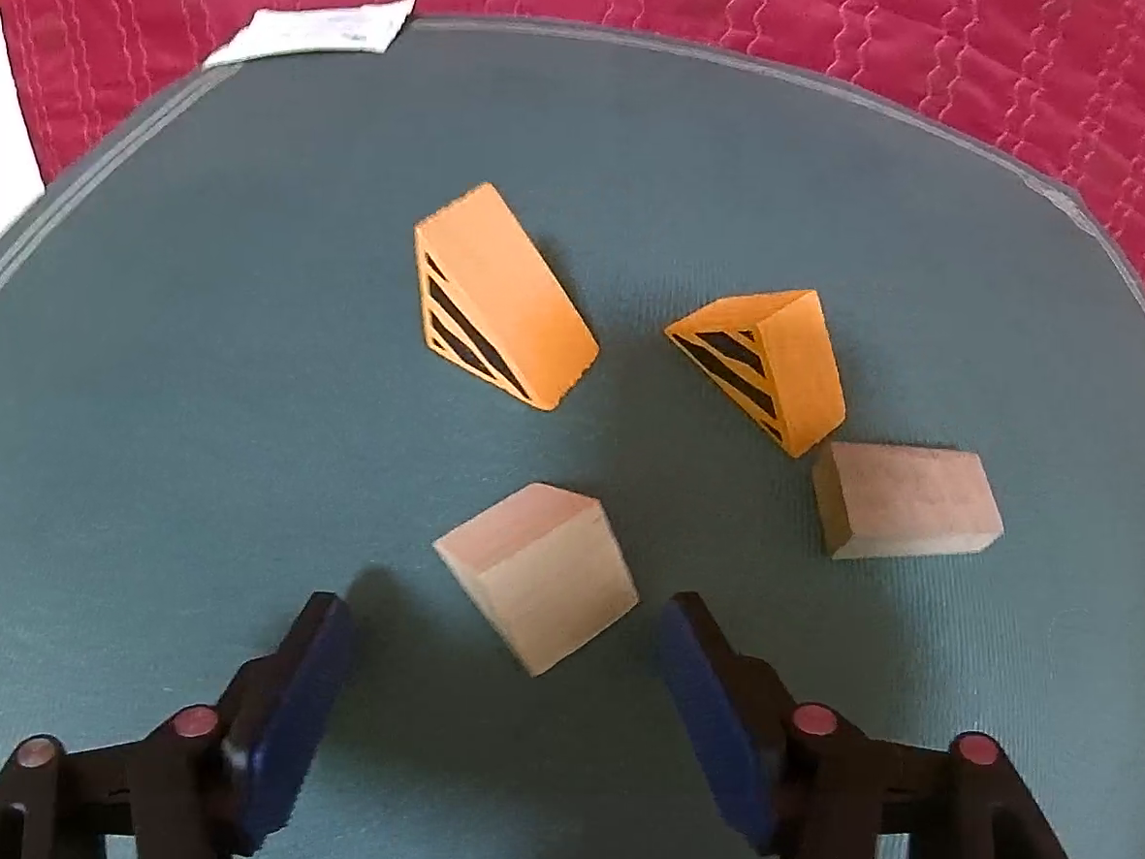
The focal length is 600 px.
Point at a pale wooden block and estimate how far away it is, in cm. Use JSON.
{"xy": [535, 577], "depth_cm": 11.4}
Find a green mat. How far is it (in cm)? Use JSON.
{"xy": [118, 443], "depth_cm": 15.1}
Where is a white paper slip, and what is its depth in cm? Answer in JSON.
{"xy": [322, 29], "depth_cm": 35.5}
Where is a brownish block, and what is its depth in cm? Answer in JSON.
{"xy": [908, 499], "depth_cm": 13.1}
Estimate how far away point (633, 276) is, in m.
0.197
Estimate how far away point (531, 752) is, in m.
0.111
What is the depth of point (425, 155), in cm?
24.3
